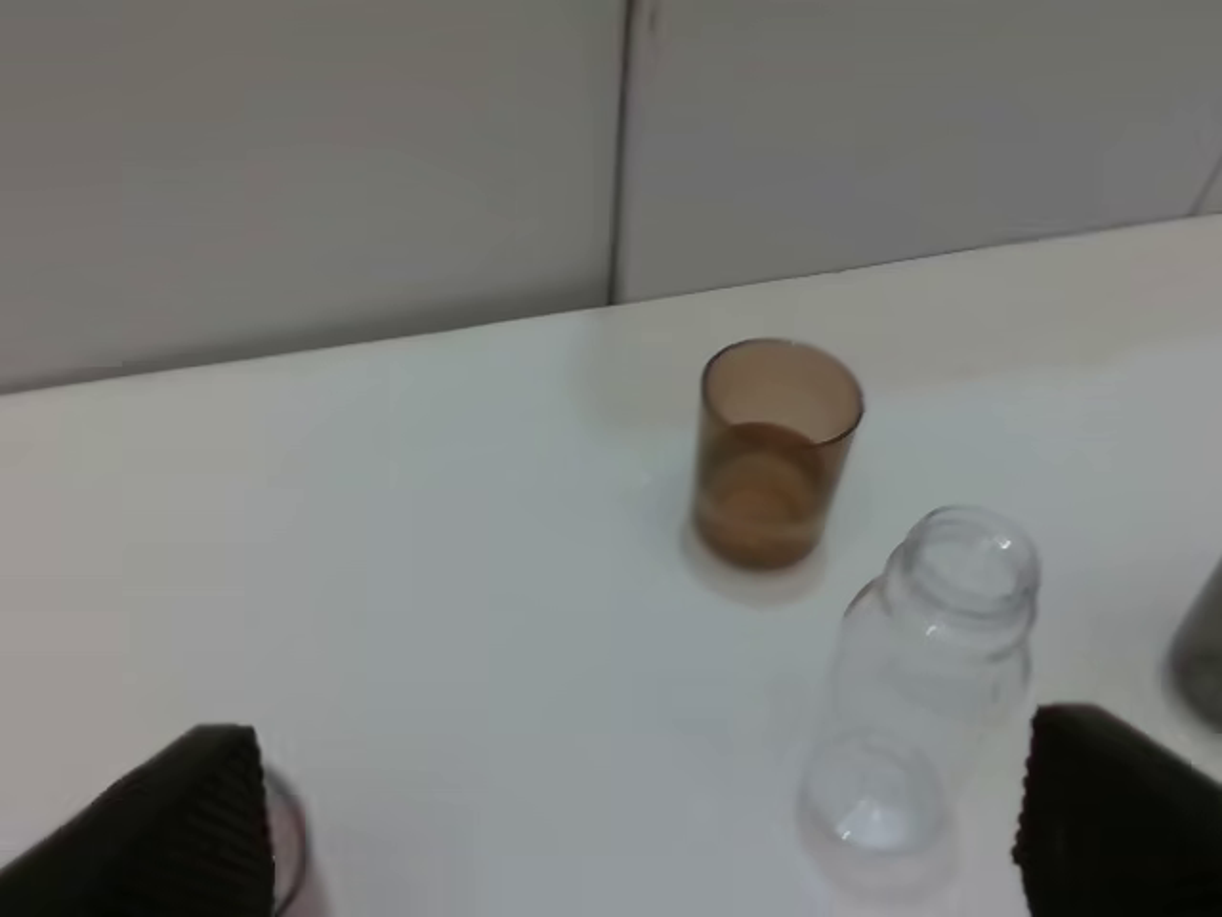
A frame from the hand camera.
<question>Measured side to side, is the orange cup larger than 130 mm?</question>
<answer>no</answer>
<question>Ranking the bottle and the orange cup by distance from the camera, which comes out farther? Use a full sentence.</question>
<answer>Of the pair the bottle and the orange cup, the one farther out is the orange cup.</answer>
<question>What is the real-world size of the orange cup at its longest (mm)? A rough figure will do. Use a full sentence.</question>
<answer>The longest measurement of the orange cup is around 100 mm.</answer>
